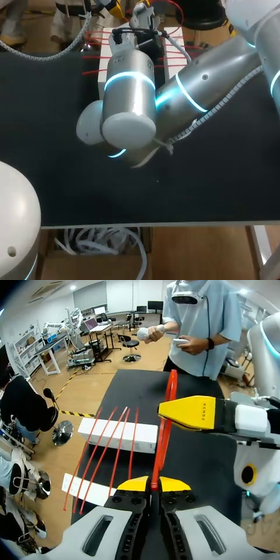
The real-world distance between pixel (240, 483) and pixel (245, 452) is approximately 4.1 cm.
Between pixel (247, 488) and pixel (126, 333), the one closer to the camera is pixel (247, 488).
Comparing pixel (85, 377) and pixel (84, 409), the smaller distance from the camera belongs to pixel (84, 409).
